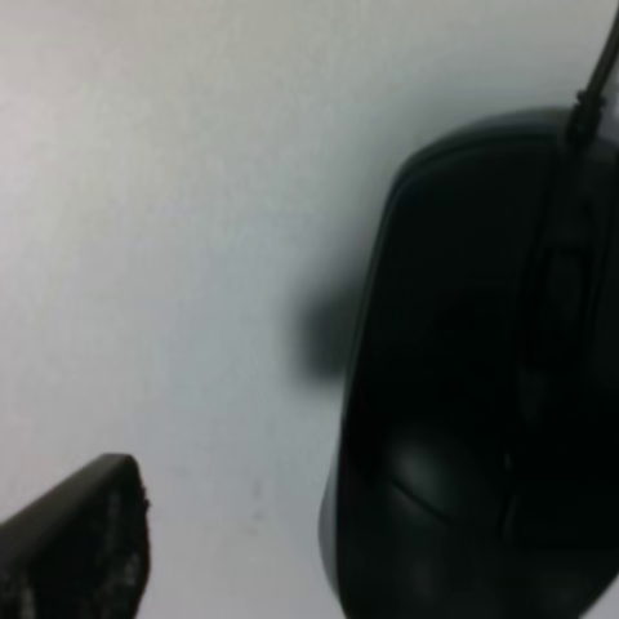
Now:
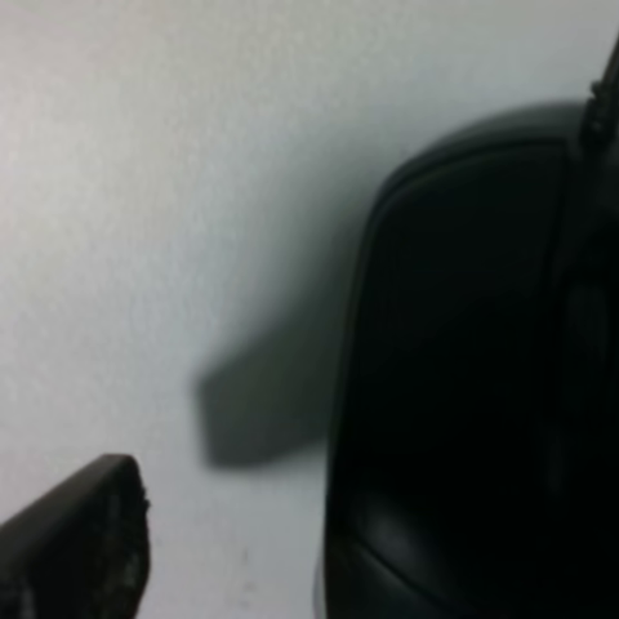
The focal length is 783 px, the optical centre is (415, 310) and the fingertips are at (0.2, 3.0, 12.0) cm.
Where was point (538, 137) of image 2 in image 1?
[535, 132]
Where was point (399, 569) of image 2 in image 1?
[404, 483]
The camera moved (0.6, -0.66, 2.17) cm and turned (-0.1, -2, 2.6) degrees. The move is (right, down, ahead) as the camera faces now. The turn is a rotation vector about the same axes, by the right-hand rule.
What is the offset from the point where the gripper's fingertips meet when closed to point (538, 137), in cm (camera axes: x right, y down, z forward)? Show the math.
Same point in image 1: (535, 132)
Lens distortion: small
Without the rotation = (535, 132) rotated by (0.1, 2, -2.6) degrees = (555, 124)
Parallax in x = 555 - 538 = 17 px
Pixels from centre = 555 - 415 = 140 px
Depth = (focal length · move right - pixels from centre · move ahead) / parallax = (783 · 0.6 - 140 · 2.17) / 17 = (469.8 - 303.8) / 17 = 166 / 17 = 9.8 cm
Right of the camera = (x - centre x) · depth / focal length = (538 - 415) · 9.8 / 783 = 1.5 cm
Down from the camera = (y - centre y) · depth / focal length = (137 - 310) · 9.8 / 783 = -2.2 cm
From the fingertips = (right, down, depth) - fingertips = (1.5, -2.2, 9.8) - (0.2, 3.0, 12.0) = (1.3, -5.2, -2.2) cm
Is that point where the fingertips would close? no
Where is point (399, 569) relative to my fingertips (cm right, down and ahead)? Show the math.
Same point in image 1: (404, 483)
Lens distortion: small
Without the rotation = (404, 483) rotated by (0.1, 2, -2.6) degrees = (439, 481)
Parallax in y = 481 - 569 = -88 px
Pixels from centre = 481 - 310 = 171 px
Depth = (focal length · move down - pixels from centre · move ahead) / parallax = (783 · (-0.66) - 171 · 2.17) / (-88) = (-516.78 - 371.07) / (-88) = -887.85 / (-88) = 10.1 cm
Right of the camera = (x - centre x) · depth / focal length = (399 - 415) · 10.1 / 783 = -0.2 cm
Down from the camera = (y - centre y) · depth / focal length = (569 - 310) · 10.1 / 783 = 3.3 cm
From the fingertips = (right, down, depth) - fingertips = (-0.2, 3.3, 10.1) - (0.2, 3.0, 12.0) = (-0.4, 0.3, -1.9) cm
Is that point where the fingertips would close? yes
